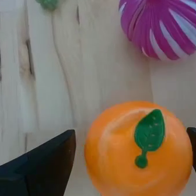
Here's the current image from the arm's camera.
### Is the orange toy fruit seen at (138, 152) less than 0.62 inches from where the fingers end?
No.

